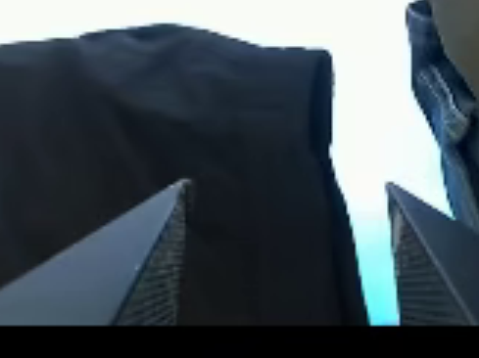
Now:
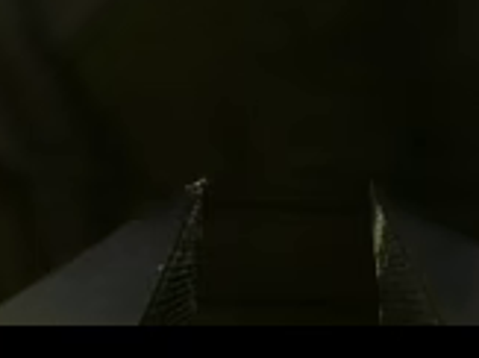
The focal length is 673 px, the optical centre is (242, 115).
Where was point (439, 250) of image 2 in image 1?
on the gripper
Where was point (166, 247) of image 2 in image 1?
on the gripper
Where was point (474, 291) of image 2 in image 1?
on the gripper
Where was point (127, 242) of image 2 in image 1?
on the gripper
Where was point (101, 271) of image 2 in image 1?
on the gripper
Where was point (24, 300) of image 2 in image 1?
on the gripper
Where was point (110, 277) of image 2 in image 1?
on the gripper
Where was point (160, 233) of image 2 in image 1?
on the gripper
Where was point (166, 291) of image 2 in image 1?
on the gripper
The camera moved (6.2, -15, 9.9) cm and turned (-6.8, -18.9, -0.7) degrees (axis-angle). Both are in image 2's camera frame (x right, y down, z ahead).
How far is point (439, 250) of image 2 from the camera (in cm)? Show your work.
Same point in image 1: it moves with the camera, so can't triangulate
Depth by eye: about 13.7 cm
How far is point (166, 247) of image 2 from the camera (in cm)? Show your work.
Same point in image 1: it moves with the camera, so can't triangulate
Depth by eye: about 13.7 cm
